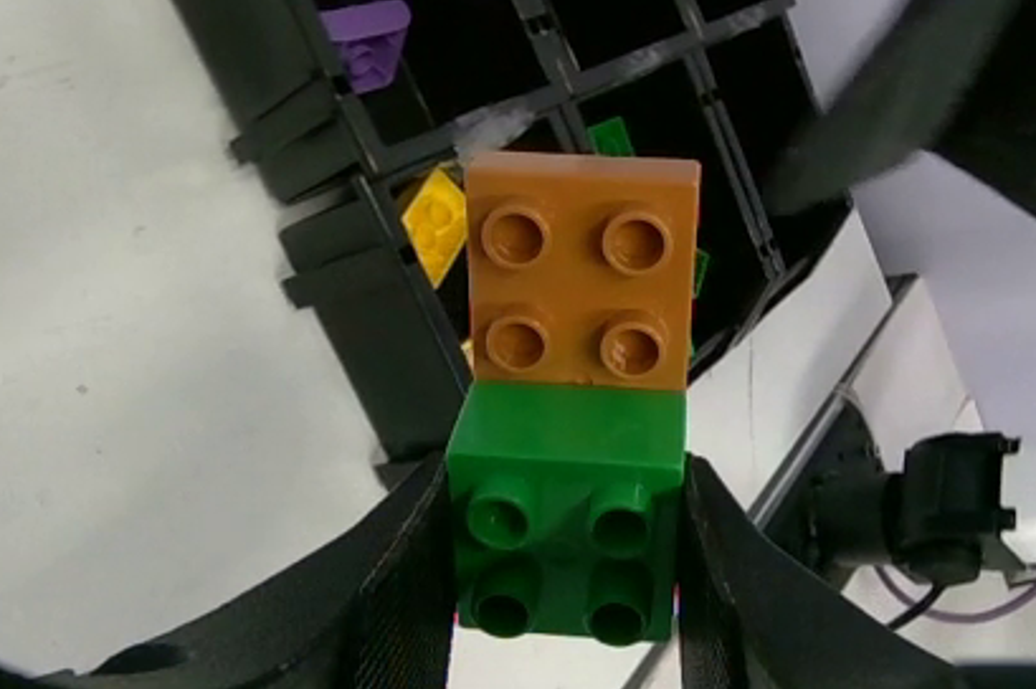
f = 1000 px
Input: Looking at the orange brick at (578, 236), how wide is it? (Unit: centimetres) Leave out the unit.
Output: 3.0
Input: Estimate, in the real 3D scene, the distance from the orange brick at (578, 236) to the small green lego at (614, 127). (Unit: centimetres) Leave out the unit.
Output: 43.3
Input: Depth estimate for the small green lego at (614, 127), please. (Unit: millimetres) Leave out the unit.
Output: 551
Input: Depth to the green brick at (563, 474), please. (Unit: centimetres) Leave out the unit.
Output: 12.8
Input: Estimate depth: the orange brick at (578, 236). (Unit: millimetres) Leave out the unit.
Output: 133
